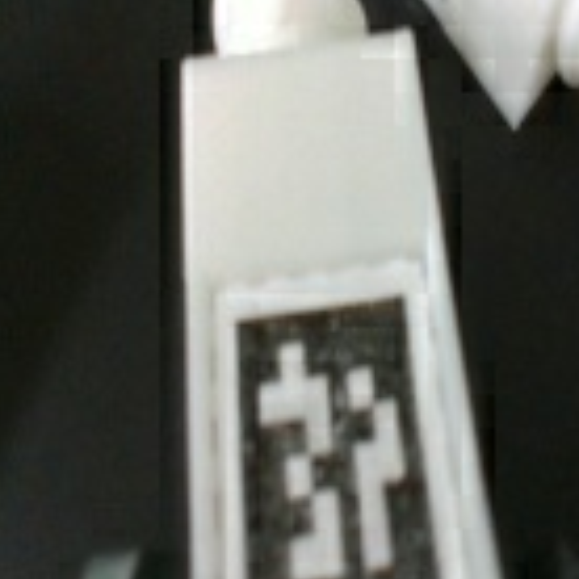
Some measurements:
Point 31,283 vs point 279,178: is the first one farther from the camera?
[a] No
[b] Yes
[b]

Give me the range from the camera to point 312,279.
[a] 12.4cm
[b] 7.5cm
[b]

What is the depth value of point 312,127?
[a] 8.1cm
[b] 13.6cm
[c] 2.9cm
[d] 4.9cm
[a]

Given point 249,509 and point 127,258, return the one farther from the camera.
[a] point 127,258
[b] point 249,509
[a]

What's the depth of point 350,86 in this frame?
[a] 5.7cm
[b] 8.3cm
[b]

